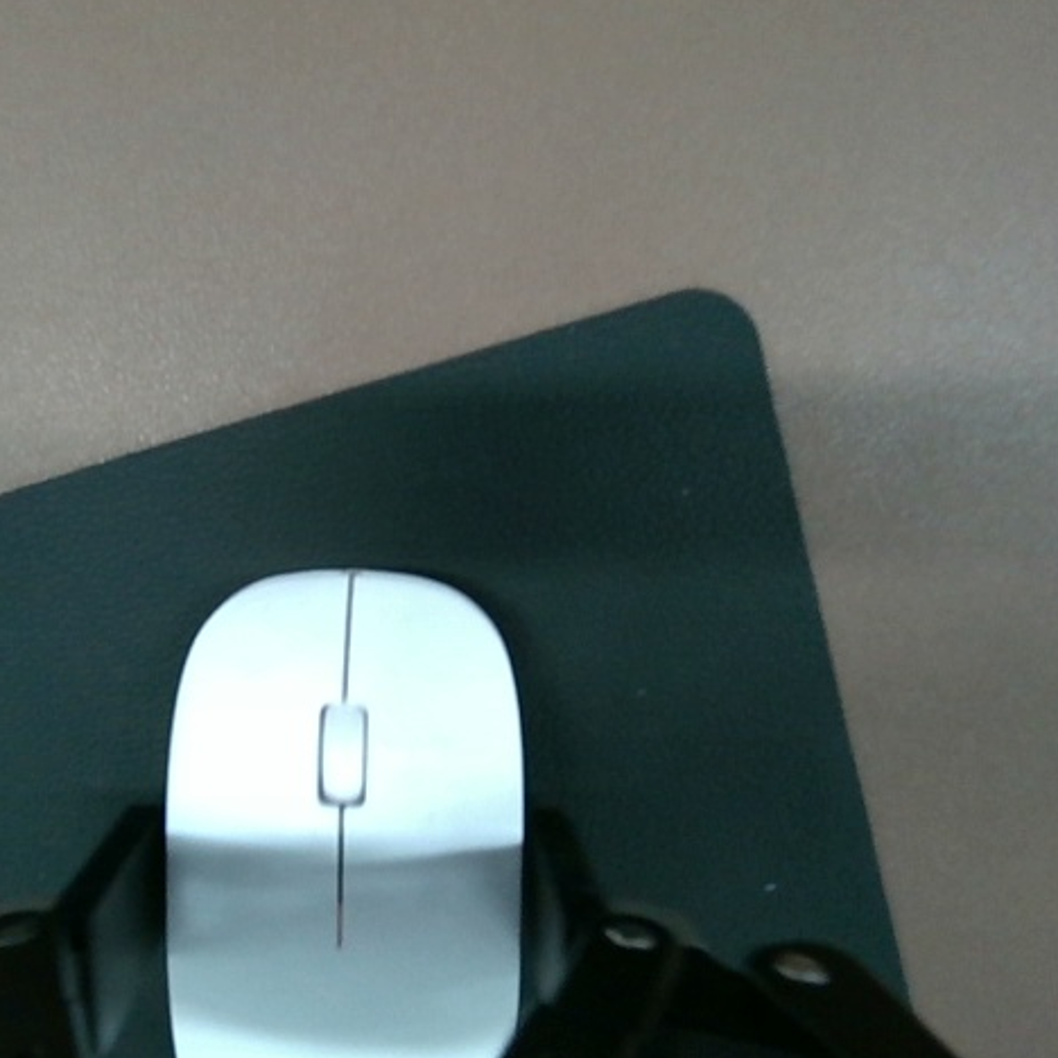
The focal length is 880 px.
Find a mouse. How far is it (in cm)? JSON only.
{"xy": [344, 747], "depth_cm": 13.3}
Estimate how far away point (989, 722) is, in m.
0.15
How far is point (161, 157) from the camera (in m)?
0.15
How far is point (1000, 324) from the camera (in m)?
0.15
